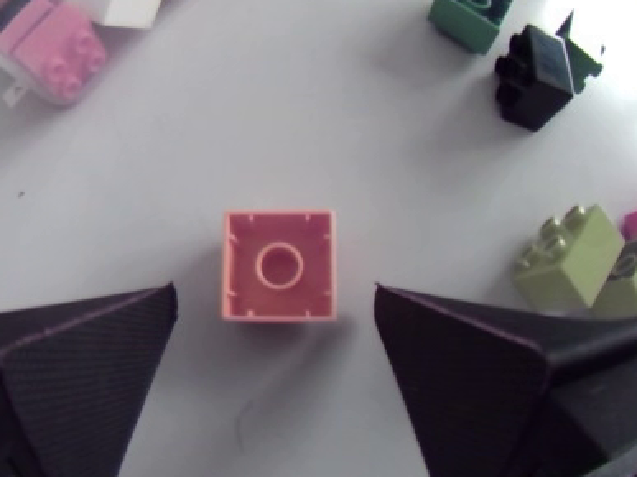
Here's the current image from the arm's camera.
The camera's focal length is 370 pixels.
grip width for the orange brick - 3.0cm
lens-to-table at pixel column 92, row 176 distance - 13.9cm
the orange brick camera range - 10.5cm
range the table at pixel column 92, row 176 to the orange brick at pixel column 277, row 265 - 8.6cm
